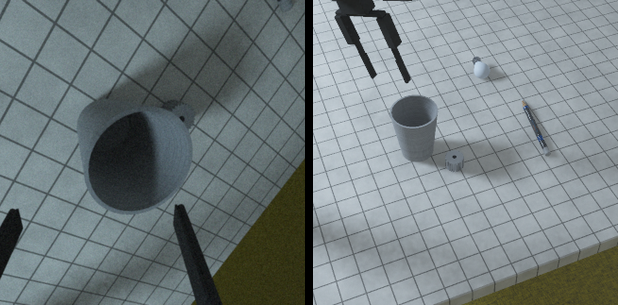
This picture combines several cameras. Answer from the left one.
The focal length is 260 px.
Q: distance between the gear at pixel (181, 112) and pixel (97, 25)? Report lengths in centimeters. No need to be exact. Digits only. 11
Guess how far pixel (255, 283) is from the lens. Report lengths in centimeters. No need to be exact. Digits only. 214
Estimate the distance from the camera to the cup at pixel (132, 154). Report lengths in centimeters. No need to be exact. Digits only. 24
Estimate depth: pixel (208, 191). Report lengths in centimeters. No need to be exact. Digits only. 35
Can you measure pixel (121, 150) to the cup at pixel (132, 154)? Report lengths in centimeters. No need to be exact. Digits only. 2
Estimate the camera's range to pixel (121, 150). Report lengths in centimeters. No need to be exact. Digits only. 26
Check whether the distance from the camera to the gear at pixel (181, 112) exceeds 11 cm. yes
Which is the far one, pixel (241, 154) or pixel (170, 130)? pixel (241, 154)
